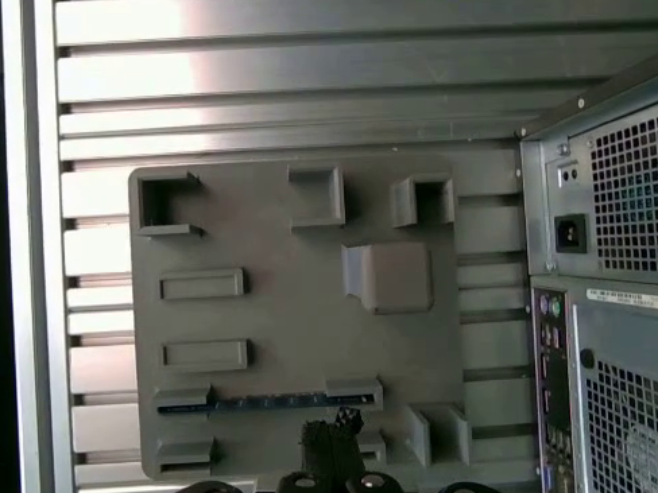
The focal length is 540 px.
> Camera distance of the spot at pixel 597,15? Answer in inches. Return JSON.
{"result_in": 15.1}
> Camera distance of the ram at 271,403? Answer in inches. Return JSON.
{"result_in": 13.5}
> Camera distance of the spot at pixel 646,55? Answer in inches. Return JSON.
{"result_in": 15.2}
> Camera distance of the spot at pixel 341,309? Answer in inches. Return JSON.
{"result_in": 14.2}
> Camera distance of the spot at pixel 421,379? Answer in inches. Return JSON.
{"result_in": 14.4}
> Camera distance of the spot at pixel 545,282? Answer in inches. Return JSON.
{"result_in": 13.8}
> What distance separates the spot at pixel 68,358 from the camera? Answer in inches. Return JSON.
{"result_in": 13.9}
